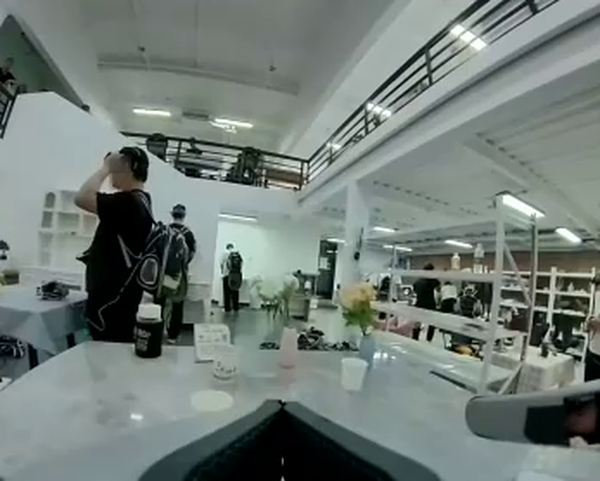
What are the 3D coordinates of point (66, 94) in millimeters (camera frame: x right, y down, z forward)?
(-4914, -3352, 4147)

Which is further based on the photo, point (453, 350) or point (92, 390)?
point (453, 350)

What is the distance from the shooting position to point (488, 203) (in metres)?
4.152

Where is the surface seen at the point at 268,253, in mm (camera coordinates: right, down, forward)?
(-698, 285, 5843)

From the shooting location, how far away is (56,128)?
9.893 feet

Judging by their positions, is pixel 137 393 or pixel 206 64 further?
pixel 206 64

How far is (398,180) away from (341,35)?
3138 mm

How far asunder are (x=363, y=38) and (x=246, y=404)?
5.471 metres

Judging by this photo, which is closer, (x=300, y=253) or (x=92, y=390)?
(x=92, y=390)

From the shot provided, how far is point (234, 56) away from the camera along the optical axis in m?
5.206

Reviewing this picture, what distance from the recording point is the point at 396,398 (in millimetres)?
591

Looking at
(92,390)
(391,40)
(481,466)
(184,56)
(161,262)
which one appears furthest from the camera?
(184,56)

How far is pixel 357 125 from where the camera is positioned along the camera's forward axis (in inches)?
165.39

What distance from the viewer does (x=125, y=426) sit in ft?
1.086

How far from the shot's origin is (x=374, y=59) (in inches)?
167.10

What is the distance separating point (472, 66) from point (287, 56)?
4.624 meters

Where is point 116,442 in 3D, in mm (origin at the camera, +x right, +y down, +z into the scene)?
(-291, 314, 285)

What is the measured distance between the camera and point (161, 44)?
467.0cm

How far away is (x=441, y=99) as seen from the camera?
2122mm

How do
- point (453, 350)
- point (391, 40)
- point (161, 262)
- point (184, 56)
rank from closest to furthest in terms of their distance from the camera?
point (161, 262) < point (453, 350) < point (391, 40) < point (184, 56)

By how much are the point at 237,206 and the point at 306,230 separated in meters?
1.699

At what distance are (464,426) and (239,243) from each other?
18.079 ft

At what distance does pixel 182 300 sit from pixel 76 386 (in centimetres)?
287.2
